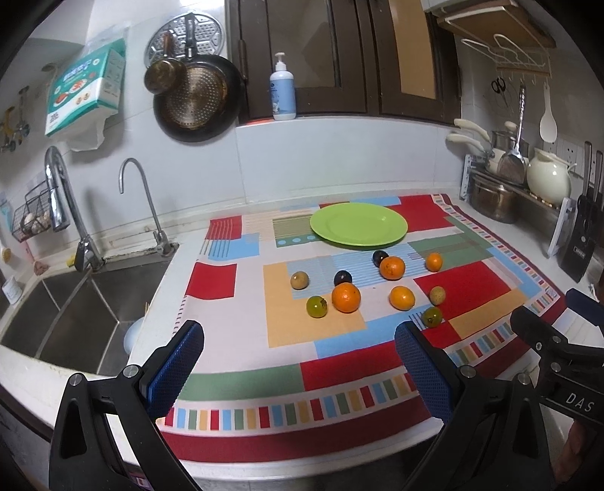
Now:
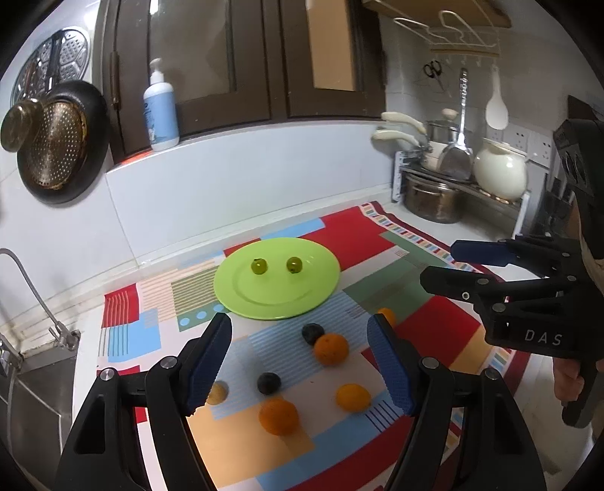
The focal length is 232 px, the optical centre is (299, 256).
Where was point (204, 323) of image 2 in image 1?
[297, 244]
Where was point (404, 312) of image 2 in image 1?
[451, 264]
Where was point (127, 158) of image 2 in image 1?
[251, 121]
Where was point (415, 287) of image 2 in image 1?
[463, 253]
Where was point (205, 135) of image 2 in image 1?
[315, 116]
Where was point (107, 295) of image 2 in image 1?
[212, 221]
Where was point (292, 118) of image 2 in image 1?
[383, 114]
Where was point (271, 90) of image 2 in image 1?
[367, 90]
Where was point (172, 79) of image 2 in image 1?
[290, 70]
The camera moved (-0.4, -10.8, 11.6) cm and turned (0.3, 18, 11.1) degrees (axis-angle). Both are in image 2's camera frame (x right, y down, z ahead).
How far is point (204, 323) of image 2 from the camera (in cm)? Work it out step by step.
In image 1: (297, 244)
Lens distortion: too large to triangulate
Depth by eye ≈ 32.3 cm
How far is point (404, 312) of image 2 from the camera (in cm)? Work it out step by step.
In image 1: (451, 264)
Lens distortion: too large to triangulate
Depth by eye ≈ 31.6 cm
